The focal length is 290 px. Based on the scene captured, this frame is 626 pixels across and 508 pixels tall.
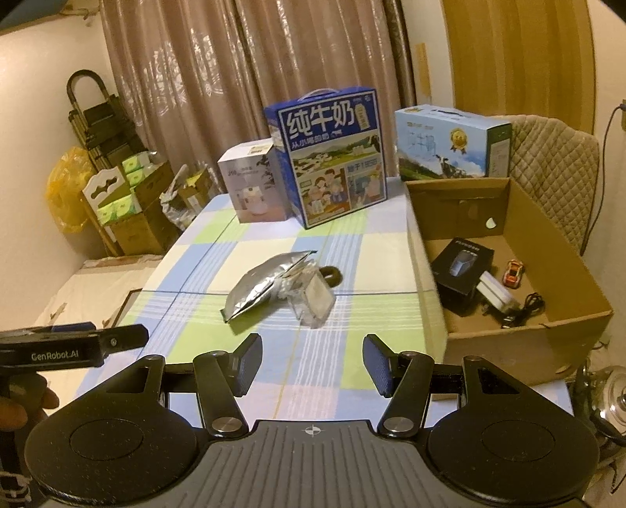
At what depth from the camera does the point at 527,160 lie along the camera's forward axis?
604 mm

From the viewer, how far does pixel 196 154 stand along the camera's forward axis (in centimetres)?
175.7

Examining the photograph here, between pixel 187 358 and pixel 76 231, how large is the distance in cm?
149.9

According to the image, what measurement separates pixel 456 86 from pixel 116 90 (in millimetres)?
2231

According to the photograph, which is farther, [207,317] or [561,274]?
[207,317]

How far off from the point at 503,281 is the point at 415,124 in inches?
16.92

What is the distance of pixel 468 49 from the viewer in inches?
20.03

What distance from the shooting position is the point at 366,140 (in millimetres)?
595

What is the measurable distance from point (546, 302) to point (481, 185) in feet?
0.779

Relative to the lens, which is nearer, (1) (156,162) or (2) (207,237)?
(2) (207,237)

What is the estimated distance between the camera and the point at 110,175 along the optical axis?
4.581 ft

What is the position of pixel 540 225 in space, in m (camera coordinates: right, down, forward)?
(0.358, -0.071, 0.351)

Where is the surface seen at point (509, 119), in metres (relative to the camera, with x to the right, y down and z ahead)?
(0.525, -0.403, 0.569)

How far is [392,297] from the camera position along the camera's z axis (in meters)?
0.467

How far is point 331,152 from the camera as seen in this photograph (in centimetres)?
58.4

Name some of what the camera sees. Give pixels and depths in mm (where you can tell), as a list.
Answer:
- open cardboard box (560, 332): 210 mm
- toy car (513, 272): 412 mm
- dark ring (331, 274)
- black box (462, 270): 407 mm
- clear plastic packet (313, 301)
- crumpled silver foil pouch (260, 285): 475 mm

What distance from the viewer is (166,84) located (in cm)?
144.2

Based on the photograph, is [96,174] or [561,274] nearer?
[561,274]
